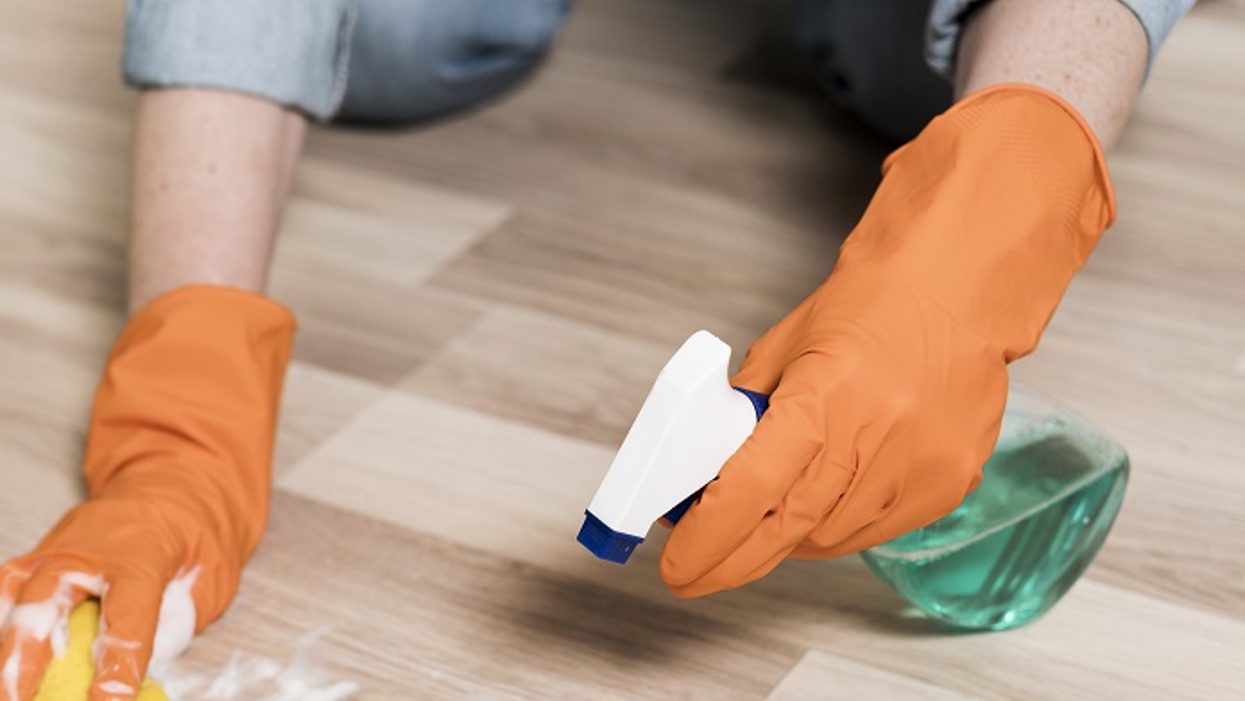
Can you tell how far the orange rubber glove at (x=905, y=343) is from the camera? 1090 mm
